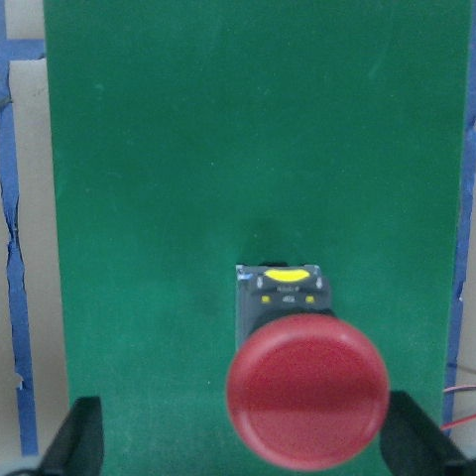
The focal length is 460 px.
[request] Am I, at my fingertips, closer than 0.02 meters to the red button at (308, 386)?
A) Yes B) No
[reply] B)
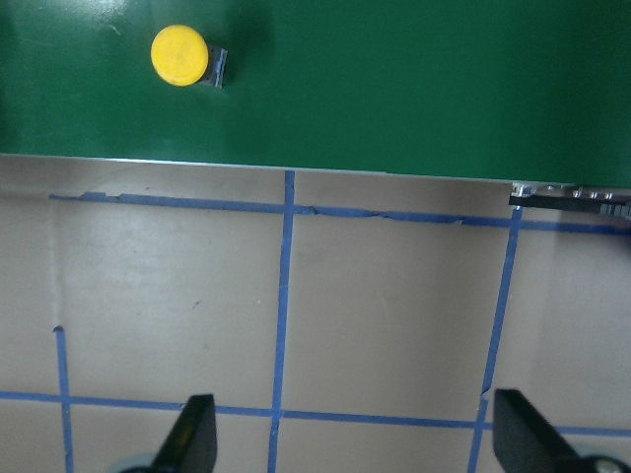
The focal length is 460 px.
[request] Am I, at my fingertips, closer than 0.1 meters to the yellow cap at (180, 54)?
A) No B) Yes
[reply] A)
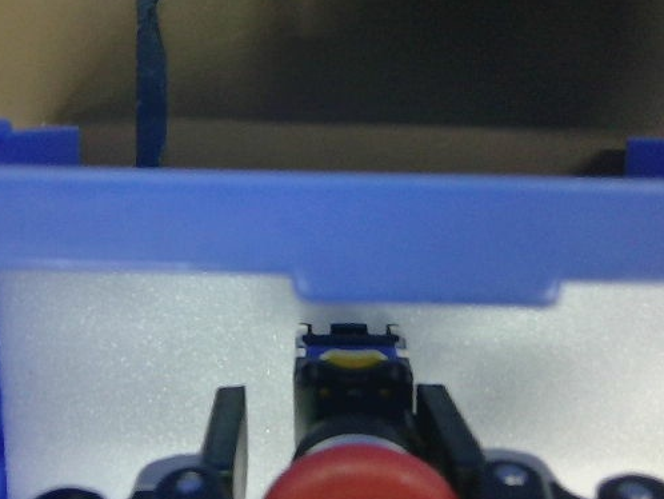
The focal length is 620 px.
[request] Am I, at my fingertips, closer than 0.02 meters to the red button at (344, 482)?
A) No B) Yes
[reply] A)
